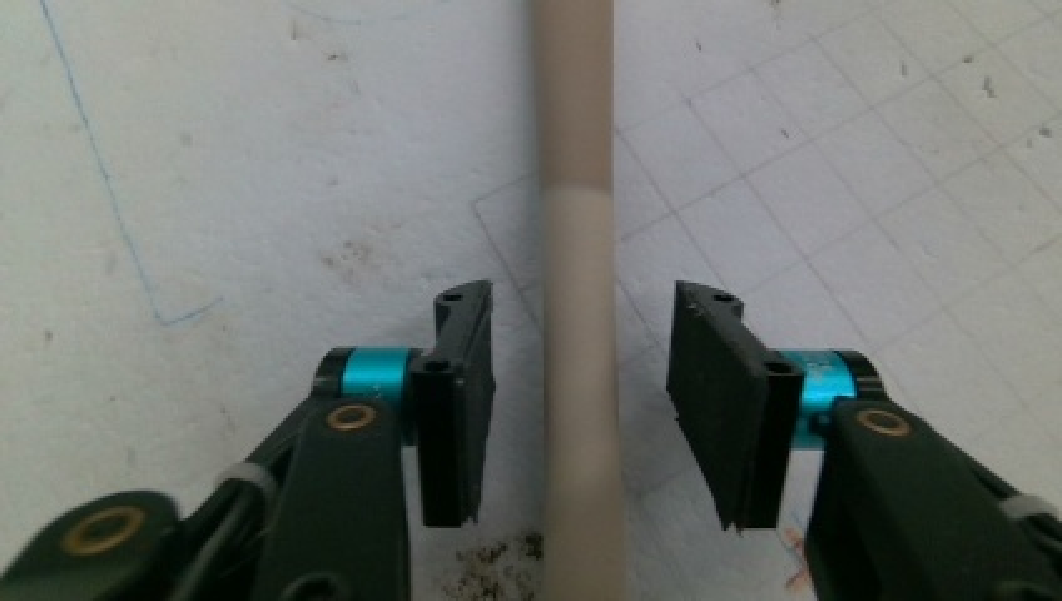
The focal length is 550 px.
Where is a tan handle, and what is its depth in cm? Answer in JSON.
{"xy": [577, 311], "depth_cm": 9.4}
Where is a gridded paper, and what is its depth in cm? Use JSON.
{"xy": [877, 189], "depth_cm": 12.5}
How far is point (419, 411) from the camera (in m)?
0.068
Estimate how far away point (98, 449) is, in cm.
10.6
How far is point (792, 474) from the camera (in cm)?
9.3
